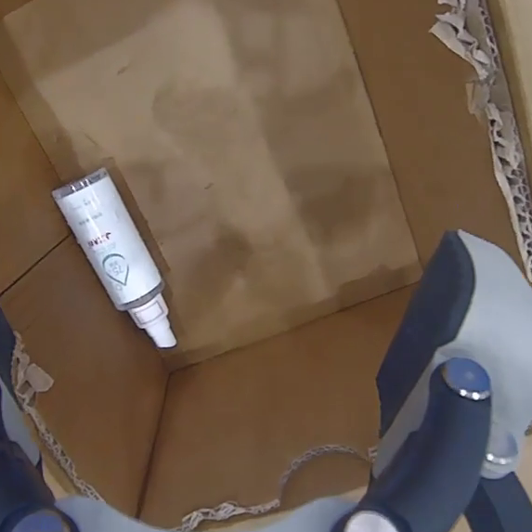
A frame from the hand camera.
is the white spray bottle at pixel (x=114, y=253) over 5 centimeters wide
no
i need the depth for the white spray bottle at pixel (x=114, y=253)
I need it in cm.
It's about 30 centimeters away.
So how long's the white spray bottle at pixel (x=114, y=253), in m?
That's around 0.14 meters.
